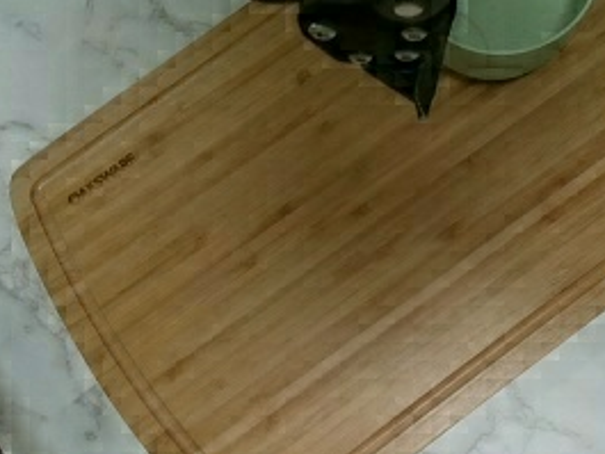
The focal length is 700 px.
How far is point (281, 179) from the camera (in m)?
0.445
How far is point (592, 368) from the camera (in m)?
0.434
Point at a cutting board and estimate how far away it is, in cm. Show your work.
Pixel: (359, 286)
Opposite edges: (239, 11), (515, 372)
Span in pixels = sqrt((515 - 239)**2 + (372 - 11)**2) = 454 px
Physical span ~ 29.3 cm
Distance from the camera = focal length * physical span / span in pixels = 700 * 29.3 / 454 = 45.2 cm
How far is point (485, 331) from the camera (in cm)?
42.9
